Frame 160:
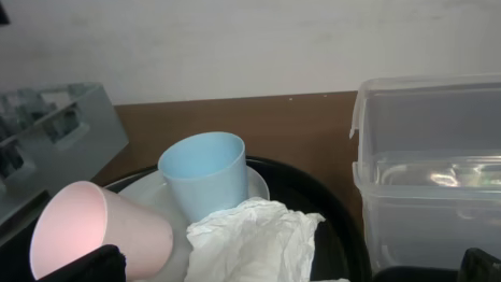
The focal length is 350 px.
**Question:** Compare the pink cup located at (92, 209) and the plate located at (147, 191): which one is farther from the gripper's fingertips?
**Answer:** plate

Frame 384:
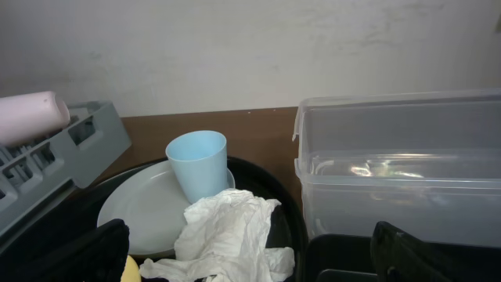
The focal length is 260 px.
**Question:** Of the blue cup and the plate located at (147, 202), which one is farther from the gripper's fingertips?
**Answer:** plate

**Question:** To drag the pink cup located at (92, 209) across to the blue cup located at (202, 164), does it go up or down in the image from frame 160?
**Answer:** up

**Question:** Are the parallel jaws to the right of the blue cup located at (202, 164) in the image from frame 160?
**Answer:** yes

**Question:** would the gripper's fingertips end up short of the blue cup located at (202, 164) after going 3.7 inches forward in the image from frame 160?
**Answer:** yes

